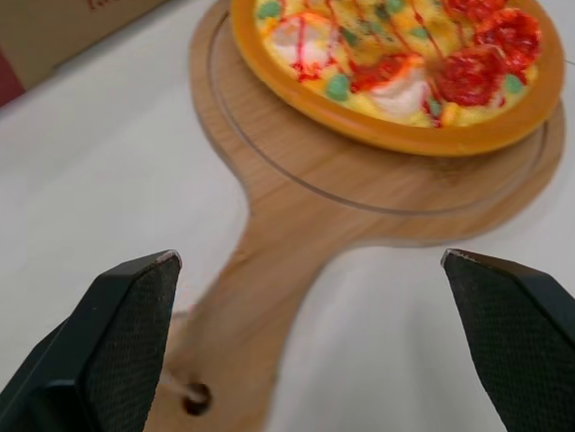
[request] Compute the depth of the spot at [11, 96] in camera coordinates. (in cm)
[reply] Its depth is about 17.8 cm.
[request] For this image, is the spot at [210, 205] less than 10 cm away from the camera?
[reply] no
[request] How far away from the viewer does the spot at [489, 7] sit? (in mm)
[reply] About 198 mm.
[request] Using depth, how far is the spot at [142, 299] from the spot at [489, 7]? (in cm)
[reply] Roughly 21.6 cm in a straight line.
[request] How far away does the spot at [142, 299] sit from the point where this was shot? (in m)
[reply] The camera is 0.076 m from the spot at [142, 299].
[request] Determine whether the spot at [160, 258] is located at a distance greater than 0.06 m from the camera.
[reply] yes
